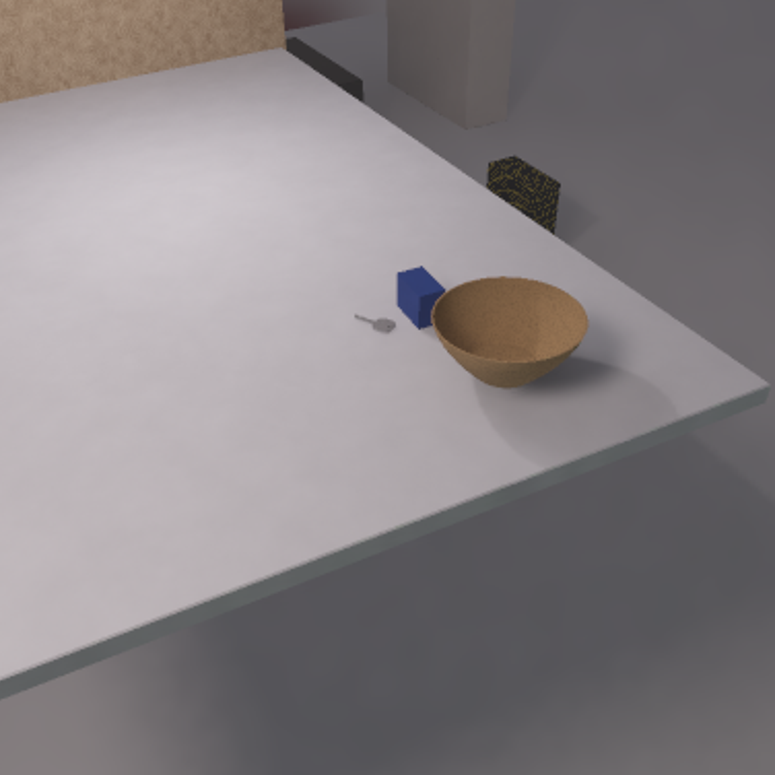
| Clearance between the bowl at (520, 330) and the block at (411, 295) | 4.0 centimeters |
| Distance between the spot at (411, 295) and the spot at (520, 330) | 14.8 centimeters |
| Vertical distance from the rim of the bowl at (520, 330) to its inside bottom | 7.0 centimeters |
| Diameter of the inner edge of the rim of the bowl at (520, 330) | 17.5 centimeters |
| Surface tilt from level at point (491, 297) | 61° |
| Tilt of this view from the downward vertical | 51° |
